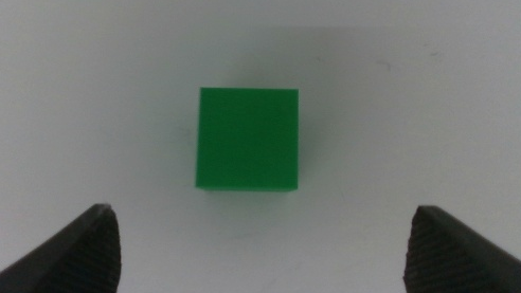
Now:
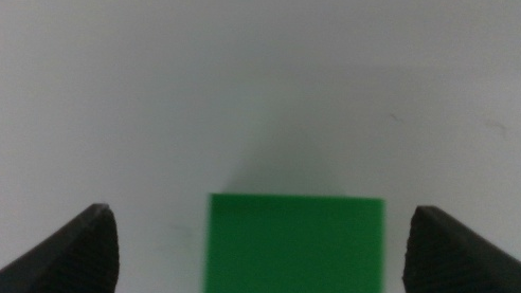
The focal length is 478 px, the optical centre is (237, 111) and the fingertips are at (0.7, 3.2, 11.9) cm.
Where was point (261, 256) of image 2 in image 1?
[234, 126]
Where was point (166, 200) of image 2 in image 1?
[175, 112]
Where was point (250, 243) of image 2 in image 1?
[228, 119]
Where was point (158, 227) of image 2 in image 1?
[169, 129]
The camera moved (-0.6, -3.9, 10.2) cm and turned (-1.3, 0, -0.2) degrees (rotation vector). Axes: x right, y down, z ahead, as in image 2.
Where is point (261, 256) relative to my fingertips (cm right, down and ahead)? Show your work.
In image 1: (234, 126)
Lens distortion: small
Corrected for the turn = (234, 126) rotated by (1.3, 0, 0.2) degrees = (234, 115)
Shift in y = 115 - 256 = -141 px
Pixels from centre = 115 - 111 = 4 px
Depth = (focal length * move down - pixels from centre * move ahead) / shift = (478 * (-3.9) - 4 * 10.2) / (-141) = (-1864.2 - 40.8) / (-141) = -1905 / (-141) = 13.5 cm
Right of the camera = (x - centre x) * depth / focal length = (261 - 237) * 13.5 / 478 = 0.7 cm
Down from the camera = (y - centre y) * depth / focal length = (256 - 111) * 13.5 / 478 = 4.1 cm
From the fingertips = (right, down, depth) - fingertips = (0.7, 4.1, 13.5) - (0.7, 3.2, 11.9) = (0.0, 0.9, 1.6) cm
Between the fingers? maybe
